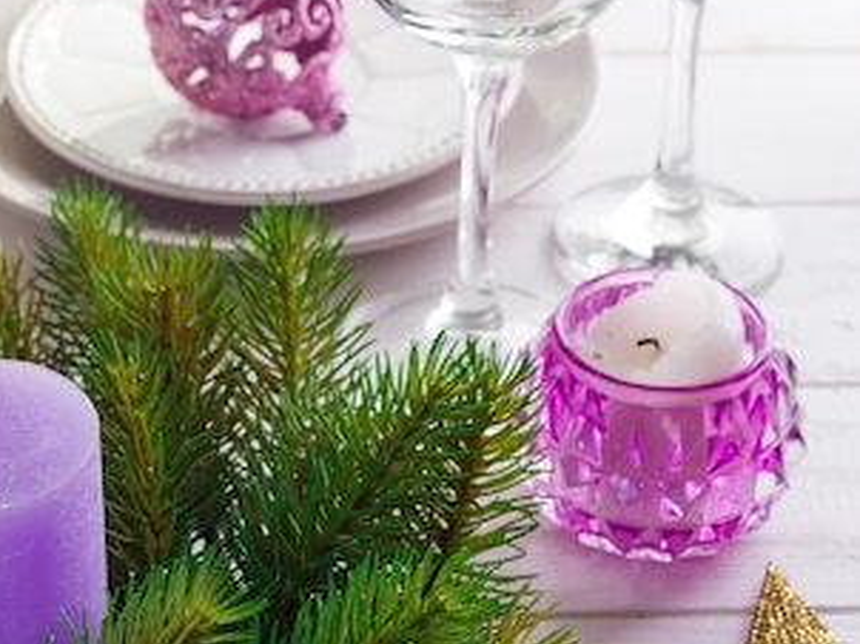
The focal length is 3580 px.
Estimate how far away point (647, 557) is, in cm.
97.5
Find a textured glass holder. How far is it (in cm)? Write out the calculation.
Pixel: (662, 437)
Edges: (542, 394), (784, 483)
Apparent size = sqrt((784 - 542)**2 + (483 - 394)**2) = 258 px
True size ~ 6.9 cm
Distance from the camera = focal length * true size / apparent size = 3580 * 6.9 / 258 = 95.7 cm
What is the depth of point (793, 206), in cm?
115.0
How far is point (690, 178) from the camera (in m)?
1.138
